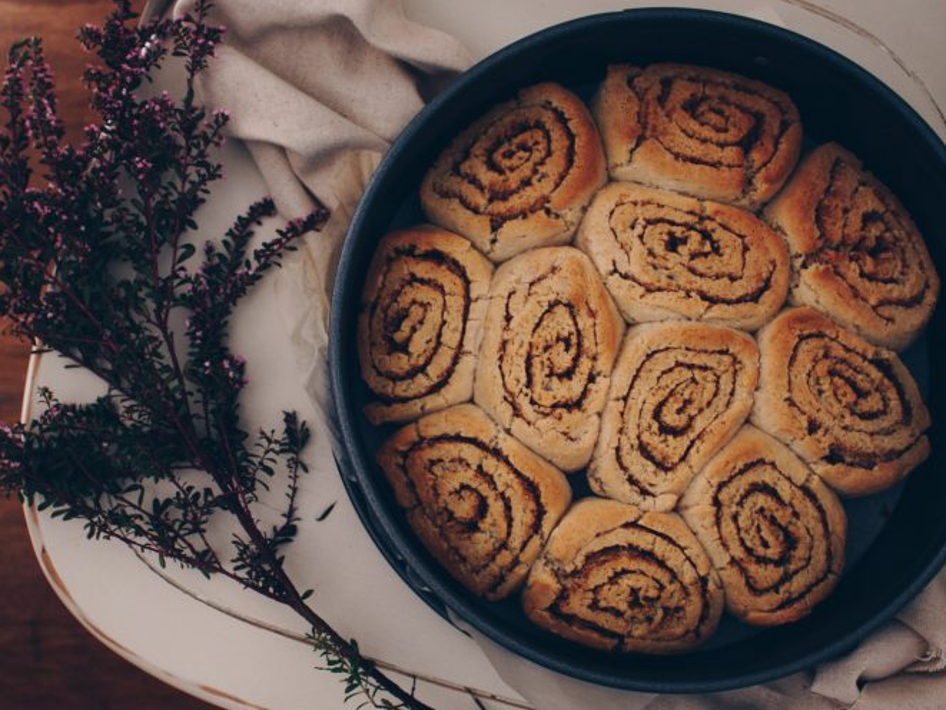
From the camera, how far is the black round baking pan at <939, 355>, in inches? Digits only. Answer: 20.2
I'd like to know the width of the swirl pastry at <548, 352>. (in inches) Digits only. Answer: 2.2
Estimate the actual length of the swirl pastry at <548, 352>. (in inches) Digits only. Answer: 3.3
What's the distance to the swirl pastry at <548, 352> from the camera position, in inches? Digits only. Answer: 19.7
